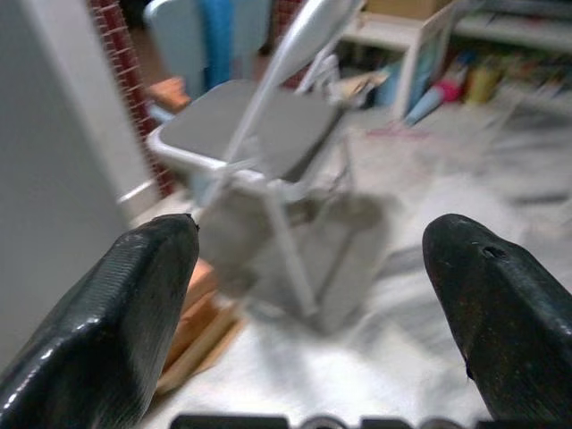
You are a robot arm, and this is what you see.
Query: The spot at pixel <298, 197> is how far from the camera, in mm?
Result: approx. 709mm
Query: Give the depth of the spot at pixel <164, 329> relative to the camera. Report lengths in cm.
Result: approx. 7.8cm
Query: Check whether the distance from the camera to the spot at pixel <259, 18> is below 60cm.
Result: nope
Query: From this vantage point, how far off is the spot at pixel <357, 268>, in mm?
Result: approx. 1010mm
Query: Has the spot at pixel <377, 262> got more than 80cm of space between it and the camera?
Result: yep
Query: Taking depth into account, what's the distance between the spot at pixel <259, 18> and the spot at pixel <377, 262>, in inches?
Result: approx. 29.7in
